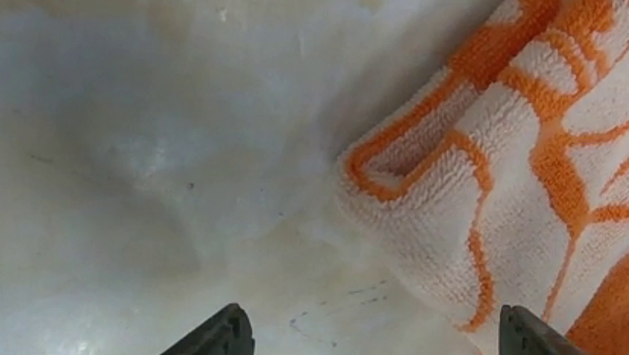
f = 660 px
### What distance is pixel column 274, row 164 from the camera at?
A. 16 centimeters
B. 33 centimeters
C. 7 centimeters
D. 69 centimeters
A. 16 centimeters

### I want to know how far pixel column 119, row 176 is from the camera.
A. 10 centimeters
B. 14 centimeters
B. 14 centimeters

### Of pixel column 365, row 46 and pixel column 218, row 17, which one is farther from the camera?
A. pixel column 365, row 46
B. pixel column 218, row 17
A. pixel column 365, row 46

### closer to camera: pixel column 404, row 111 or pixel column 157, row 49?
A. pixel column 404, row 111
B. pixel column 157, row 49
B. pixel column 157, row 49

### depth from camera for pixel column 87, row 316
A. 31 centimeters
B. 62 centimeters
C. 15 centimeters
C. 15 centimeters

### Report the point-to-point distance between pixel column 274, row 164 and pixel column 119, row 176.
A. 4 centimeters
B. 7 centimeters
A. 4 centimeters

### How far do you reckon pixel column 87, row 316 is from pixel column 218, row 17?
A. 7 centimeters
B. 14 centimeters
A. 7 centimeters

